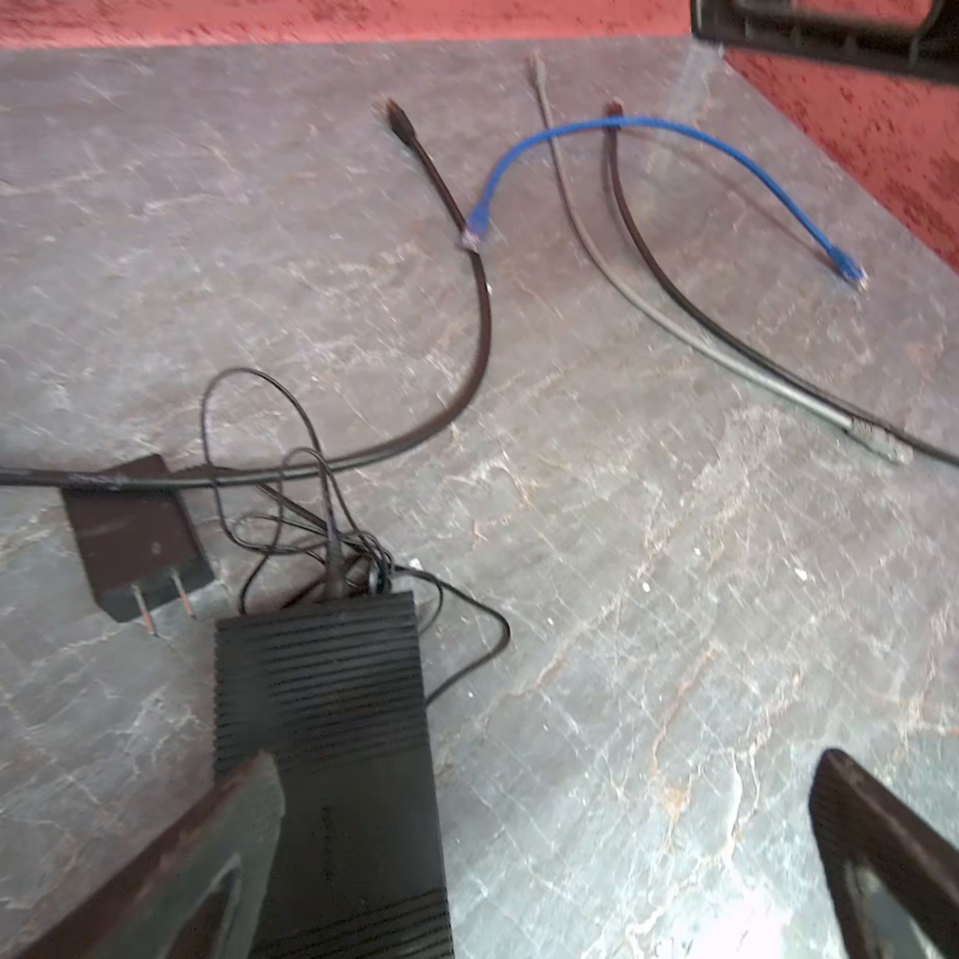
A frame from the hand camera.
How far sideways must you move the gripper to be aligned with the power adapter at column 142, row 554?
left: 14.6 cm
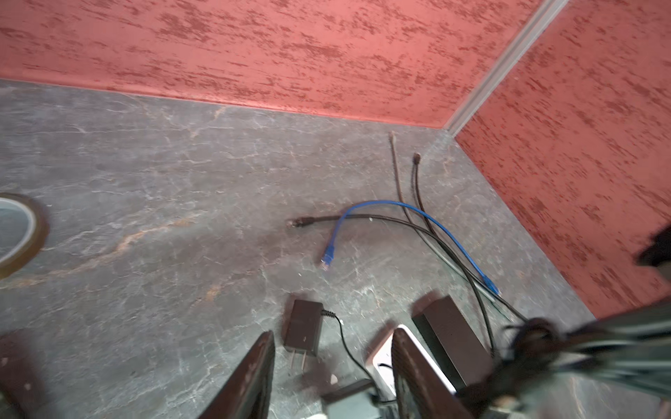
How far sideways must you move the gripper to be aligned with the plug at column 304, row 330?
left: 3.1 cm
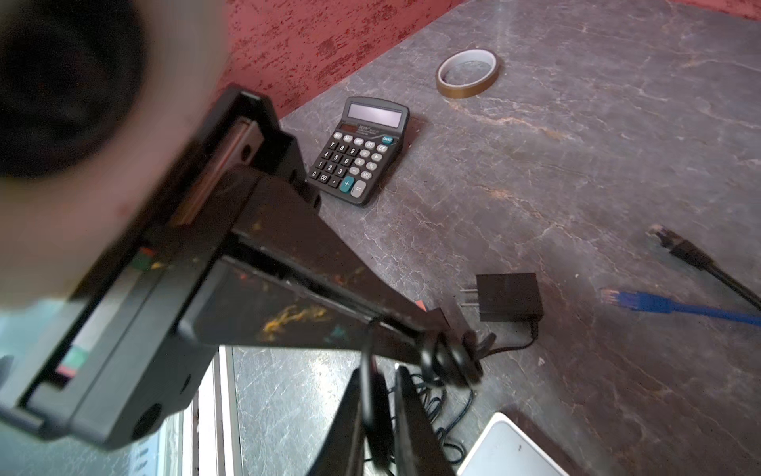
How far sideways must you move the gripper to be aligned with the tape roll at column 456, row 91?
right: 12.4 cm
